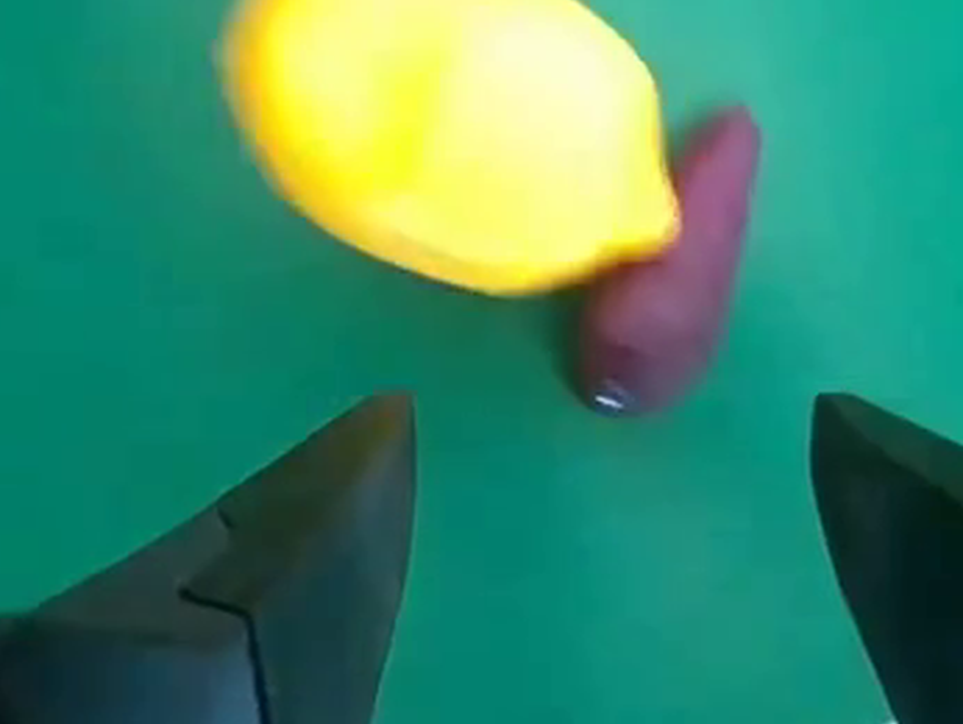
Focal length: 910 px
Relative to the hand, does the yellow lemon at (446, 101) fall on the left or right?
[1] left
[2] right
1
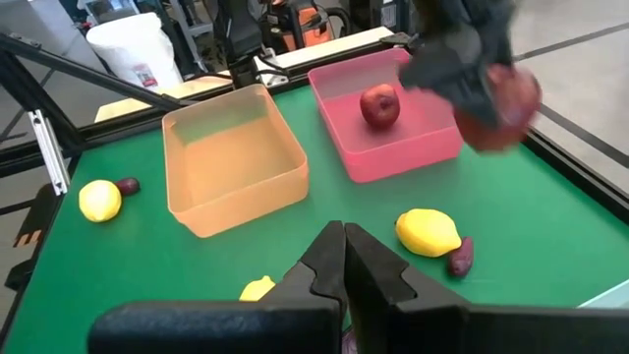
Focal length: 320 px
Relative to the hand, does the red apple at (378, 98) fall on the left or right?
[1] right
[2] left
1
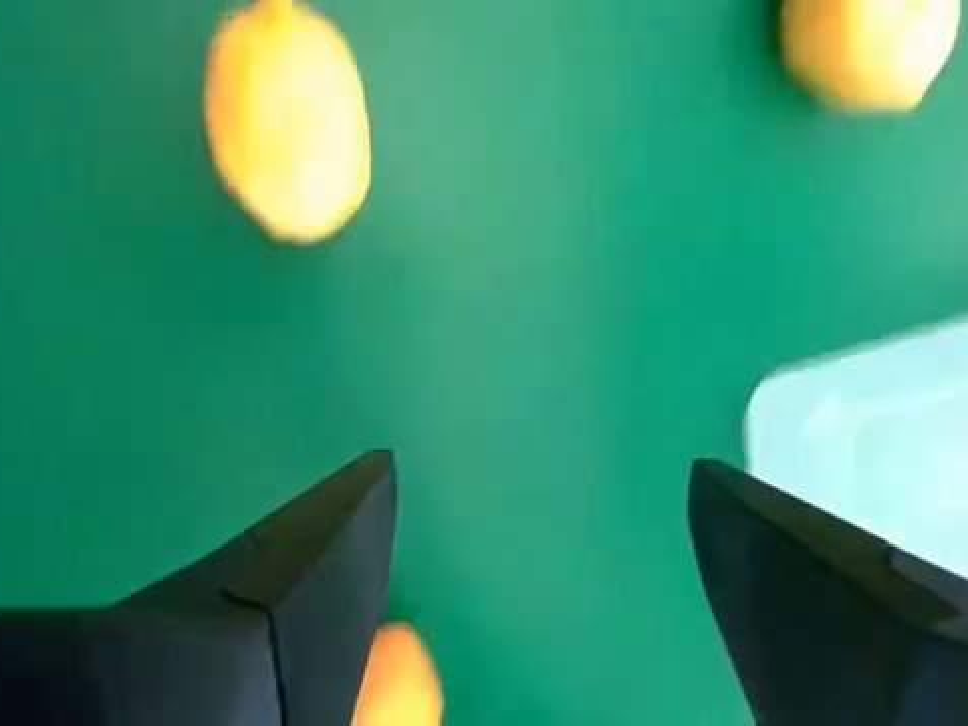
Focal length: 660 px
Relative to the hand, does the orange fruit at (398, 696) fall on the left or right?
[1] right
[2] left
2
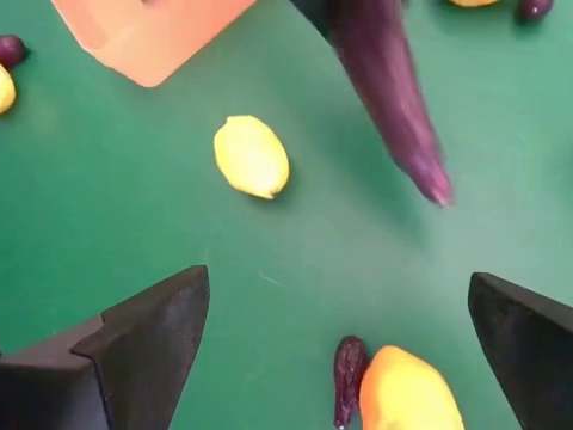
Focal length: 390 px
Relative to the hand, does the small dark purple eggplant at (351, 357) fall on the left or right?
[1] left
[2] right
2
